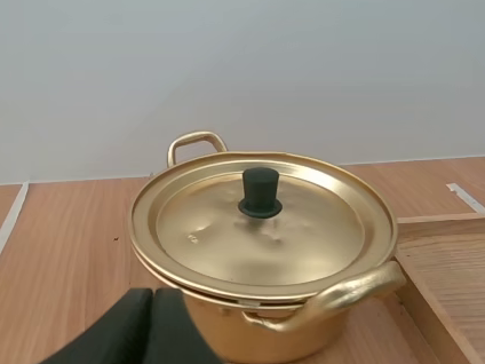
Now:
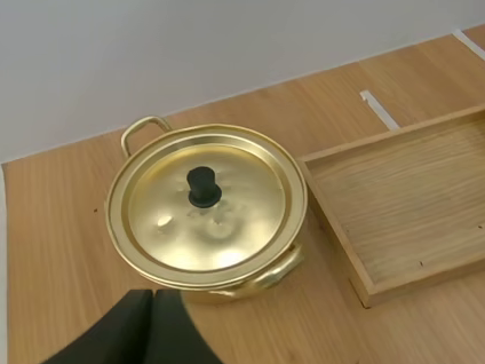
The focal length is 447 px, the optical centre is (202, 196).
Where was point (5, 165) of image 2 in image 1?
[32, 184]
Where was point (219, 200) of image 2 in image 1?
[277, 214]
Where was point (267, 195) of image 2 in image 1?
[340, 225]
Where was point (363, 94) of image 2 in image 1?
[450, 186]
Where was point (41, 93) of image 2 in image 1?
[95, 109]
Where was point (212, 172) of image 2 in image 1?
[276, 177]
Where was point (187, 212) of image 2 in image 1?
[232, 220]
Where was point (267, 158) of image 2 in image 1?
[343, 193]
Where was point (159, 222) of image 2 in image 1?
[194, 227]
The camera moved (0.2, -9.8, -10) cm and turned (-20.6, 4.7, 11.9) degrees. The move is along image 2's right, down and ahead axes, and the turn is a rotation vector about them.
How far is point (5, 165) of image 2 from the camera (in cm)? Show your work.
In image 1: (32, 184)
Lens distortion: small
With the camera's turn undone = (32, 184) rotated by (20.6, -4.7, -11.9) degrees = (-41, 57)
Shift in y = 57 - 165 = -108 px
Pixels from centre = 57 - 196 = -139 px
Depth = (focal length * move down - pixels from centre * move ahead) / shift = (447 * (-9.8) - (-139) * (-10)) / (-108) = (-4380.6 - 1390) / (-108) = -5770.6 / (-108) = 53.4 cm
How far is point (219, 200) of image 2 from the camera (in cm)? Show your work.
In image 1: (277, 214)
Lens distortion: small
With the camera's turn undone = (277, 214) rotated by (20.6, -4.7, -11.9) degrees = (228, 37)
Shift in y = 37 - 200 = -163 px
Pixels from centre = 37 - 196 = -159 px
Depth = (focal length * move down - pixels from centre * move ahead) / shift = (447 * (-9.8) - (-159) * (-10)) / (-163) = (-4380.6 - 1590) / (-163) = -5970.6 / (-163) = 36.6 cm
